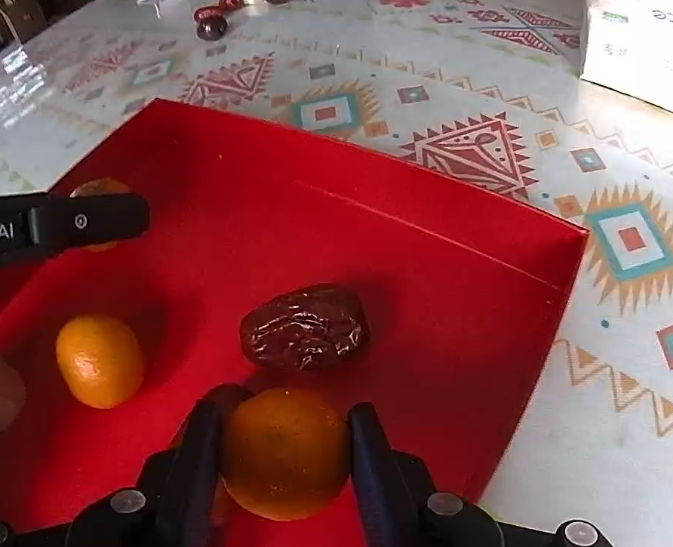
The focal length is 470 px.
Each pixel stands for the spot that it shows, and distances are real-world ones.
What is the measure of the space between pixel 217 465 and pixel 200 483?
0.70 inches

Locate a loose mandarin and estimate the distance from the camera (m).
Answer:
[100, 360], 0.142 m

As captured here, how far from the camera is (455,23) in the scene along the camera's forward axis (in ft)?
1.116

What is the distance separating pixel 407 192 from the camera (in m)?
0.188

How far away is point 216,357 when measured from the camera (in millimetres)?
171

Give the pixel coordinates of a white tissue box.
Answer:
(672, 60)

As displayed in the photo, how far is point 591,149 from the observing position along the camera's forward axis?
22.9 cm

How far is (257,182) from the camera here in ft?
0.753

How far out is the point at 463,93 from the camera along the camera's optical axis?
269 mm

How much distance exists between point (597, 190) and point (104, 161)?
0.262 m

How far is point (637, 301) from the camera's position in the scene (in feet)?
0.556

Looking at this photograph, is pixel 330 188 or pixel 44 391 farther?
pixel 330 188

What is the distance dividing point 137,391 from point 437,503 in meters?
0.130

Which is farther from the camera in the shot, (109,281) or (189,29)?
(189,29)

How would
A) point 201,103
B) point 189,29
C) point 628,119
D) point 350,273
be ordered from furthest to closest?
point 189,29 > point 201,103 > point 628,119 > point 350,273

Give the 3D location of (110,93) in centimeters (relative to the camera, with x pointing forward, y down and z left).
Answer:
(33.8, -15.6, 18.6)

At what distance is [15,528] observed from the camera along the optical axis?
12.9cm

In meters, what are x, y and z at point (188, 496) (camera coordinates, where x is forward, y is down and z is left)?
(0.079, 0.043, 0.028)

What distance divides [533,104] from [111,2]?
0.633 metres

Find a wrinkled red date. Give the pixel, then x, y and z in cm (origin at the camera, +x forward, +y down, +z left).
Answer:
(304, 328), at (15.1, 1.8, 1.0)
